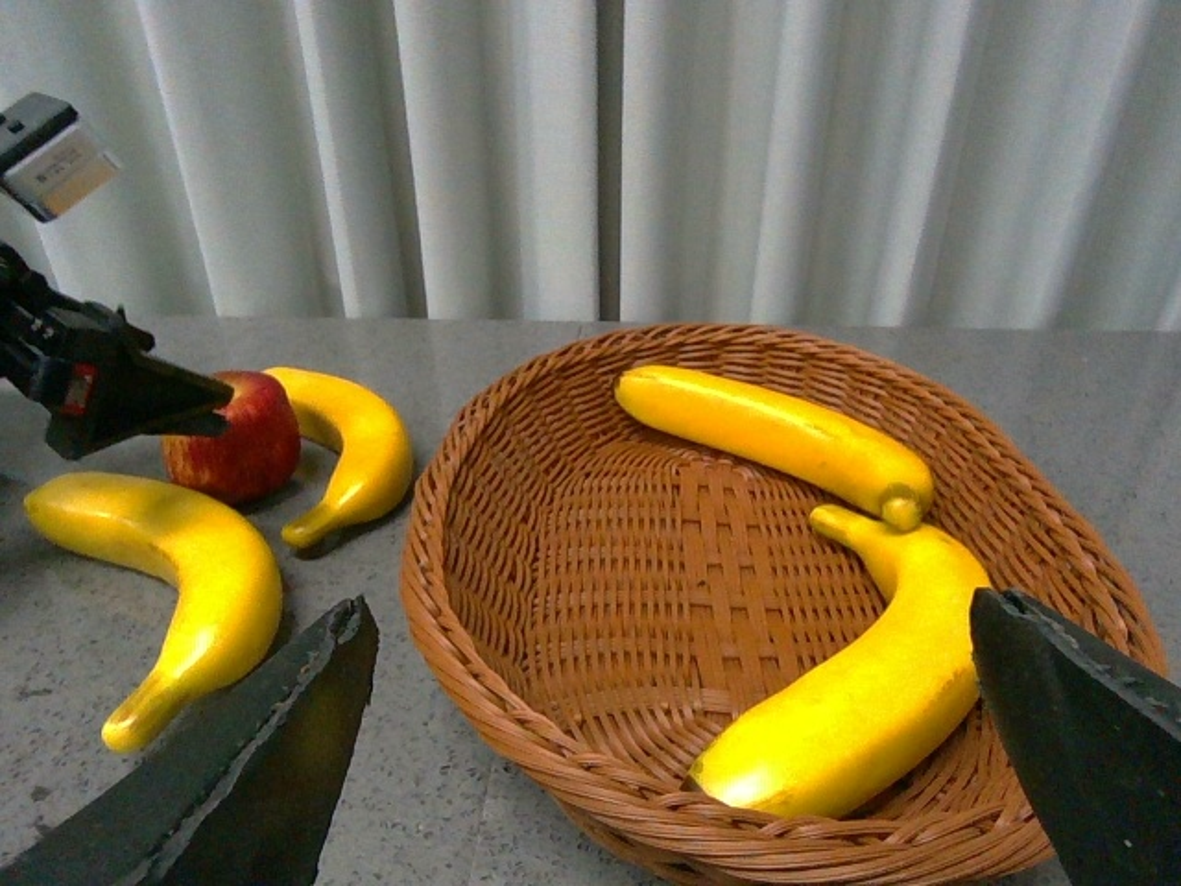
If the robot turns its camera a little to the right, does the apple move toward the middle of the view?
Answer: no
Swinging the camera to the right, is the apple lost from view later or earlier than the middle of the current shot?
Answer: earlier
